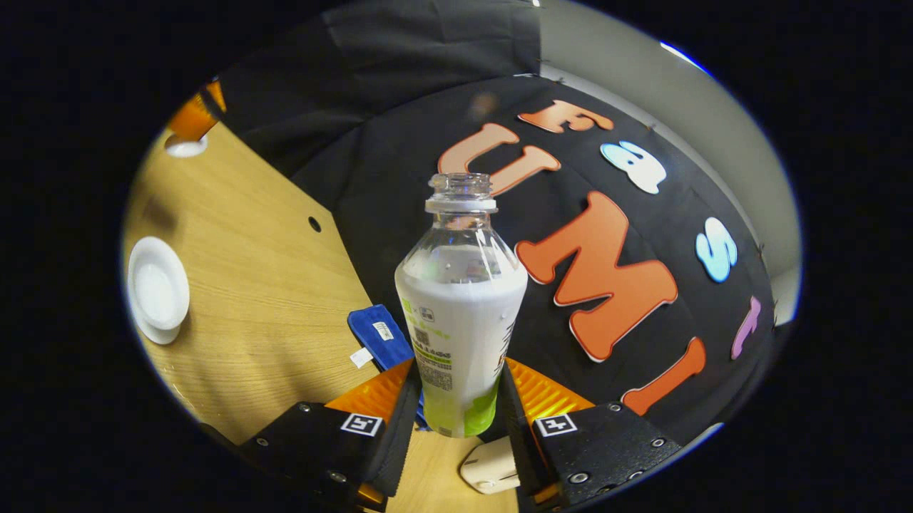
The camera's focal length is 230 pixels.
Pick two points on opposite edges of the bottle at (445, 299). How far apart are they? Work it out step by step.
True size ≈ 5.0 cm
Edge pixels: (396, 287), (516, 317)
Size in the image = √((516 − 396)² + (317 − 287)²) = 124 px
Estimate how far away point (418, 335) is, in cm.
9.2
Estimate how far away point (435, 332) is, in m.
0.085
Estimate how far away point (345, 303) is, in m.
0.440
